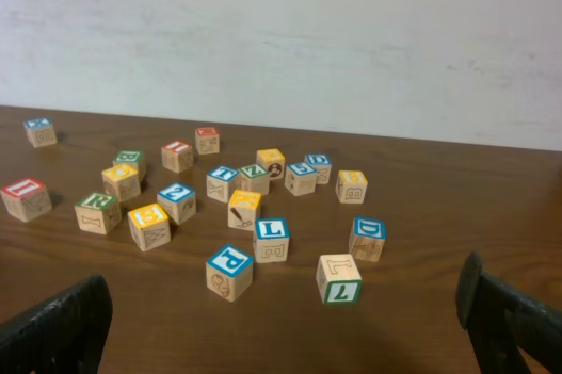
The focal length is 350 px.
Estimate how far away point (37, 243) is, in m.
0.332
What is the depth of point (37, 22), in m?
0.535
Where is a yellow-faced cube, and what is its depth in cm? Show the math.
Position in the image: (148, 218)
Opposite edges: (143, 206), (156, 246)
Apparent size = sqrt((156 - 143)^2 + (246 - 206)^2) = 42 px
Physical size: about 4.1 cm
Distance = focal length * physical size / apparent size = 350 * 4.1 / 42 = 34.2 cm
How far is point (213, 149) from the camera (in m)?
0.517
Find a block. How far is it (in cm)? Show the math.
Position in the image: (231, 262)
Opposite edges: (211, 290), (247, 254)
Apparent size = sqrt((247 - 211)^2 + (290 - 254)^2) = 51 px
Physical size: about 4.3 cm
Distance = focal length * physical size / apparent size = 350 * 4.3 / 51 = 29.5 cm
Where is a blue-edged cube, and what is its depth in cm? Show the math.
Position in the image: (271, 233)
Opposite edges: (271, 218), (271, 261)
Apparent size = 261 - 218 = 43 px
Physical size: about 4.1 cm
Distance = focal length * physical size / apparent size = 350 * 4.1 / 43 = 33.4 cm
